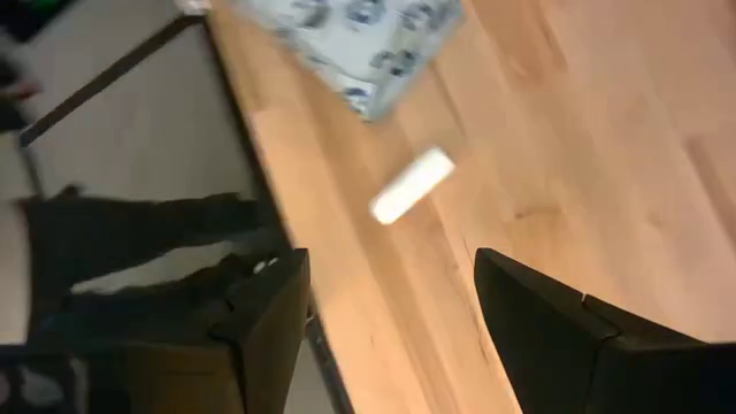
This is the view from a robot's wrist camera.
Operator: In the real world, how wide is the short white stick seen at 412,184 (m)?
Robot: Somewhere near 0.027 metres.
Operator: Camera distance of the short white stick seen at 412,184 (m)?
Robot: Approximately 0.307 metres.
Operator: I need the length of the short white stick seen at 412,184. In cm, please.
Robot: I'd guess 8.0 centimetres.
